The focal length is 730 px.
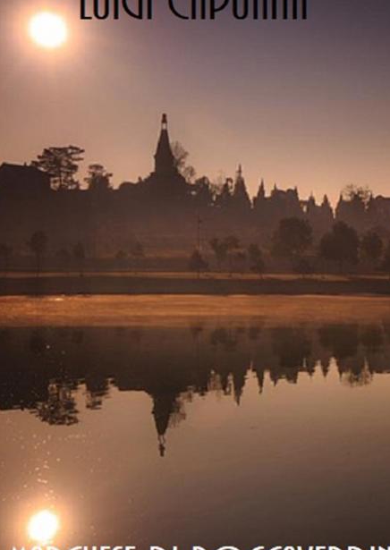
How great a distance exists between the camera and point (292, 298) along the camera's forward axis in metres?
55.0

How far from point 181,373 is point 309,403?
4864 mm

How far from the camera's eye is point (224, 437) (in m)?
15.1

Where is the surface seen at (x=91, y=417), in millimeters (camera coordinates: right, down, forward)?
(-2344, 3229, 16587)

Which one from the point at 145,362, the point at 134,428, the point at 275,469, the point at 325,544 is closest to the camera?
the point at 325,544

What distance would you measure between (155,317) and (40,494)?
26578mm

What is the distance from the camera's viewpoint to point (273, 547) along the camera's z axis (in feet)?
32.4

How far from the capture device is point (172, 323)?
3507cm

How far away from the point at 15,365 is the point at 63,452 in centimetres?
937

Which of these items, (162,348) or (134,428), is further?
(162,348)

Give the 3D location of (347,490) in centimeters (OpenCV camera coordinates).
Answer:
(250, 353, 1198)

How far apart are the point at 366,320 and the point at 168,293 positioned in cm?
2440

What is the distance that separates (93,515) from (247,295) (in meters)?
48.4

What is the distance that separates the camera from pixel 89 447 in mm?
14338

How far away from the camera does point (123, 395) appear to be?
1874 cm

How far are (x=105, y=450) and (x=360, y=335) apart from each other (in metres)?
19.1

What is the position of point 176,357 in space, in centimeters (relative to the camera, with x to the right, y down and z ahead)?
(-61, 276, 2451)

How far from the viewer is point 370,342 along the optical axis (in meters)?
29.1

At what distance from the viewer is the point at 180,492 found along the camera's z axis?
11856mm

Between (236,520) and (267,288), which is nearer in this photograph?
(236,520)

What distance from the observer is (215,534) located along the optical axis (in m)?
10.3

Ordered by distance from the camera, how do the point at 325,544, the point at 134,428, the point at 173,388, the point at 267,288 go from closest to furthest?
the point at 325,544
the point at 134,428
the point at 173,388
the point at 267,288

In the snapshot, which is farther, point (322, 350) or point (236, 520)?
point (322, 350)
